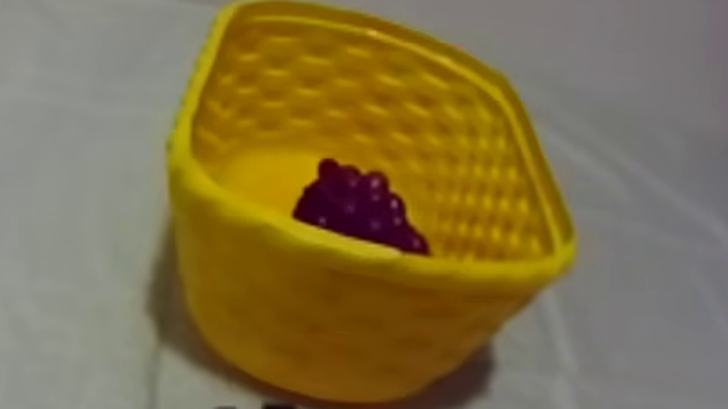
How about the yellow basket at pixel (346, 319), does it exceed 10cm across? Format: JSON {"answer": true}
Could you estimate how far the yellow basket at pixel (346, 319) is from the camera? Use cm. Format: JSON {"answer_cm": 27.6}
